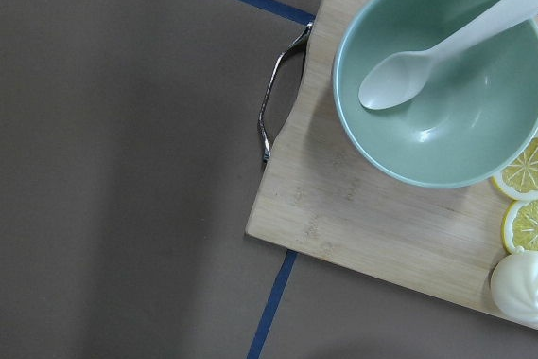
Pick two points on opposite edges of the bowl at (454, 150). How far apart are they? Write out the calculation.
Real span ≈ 13.4 cm
Edges: (371, 1), (510, 159)
Span in the image = √((510 − 371)² + (159 − 1)²) = 210 px
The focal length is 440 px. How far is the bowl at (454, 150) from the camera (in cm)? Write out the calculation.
Distance from the camera = focal length × real span / span in the image = 440 × 13.4 / 210 = 28.1 cm
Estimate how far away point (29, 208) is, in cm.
34.9
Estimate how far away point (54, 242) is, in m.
0.352
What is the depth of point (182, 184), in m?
0.353
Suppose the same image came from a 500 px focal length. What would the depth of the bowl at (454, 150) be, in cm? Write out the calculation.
Distance from the camera = focal length × real span / span in the image = 500 × 13.4 / 210 = 31.9 cm
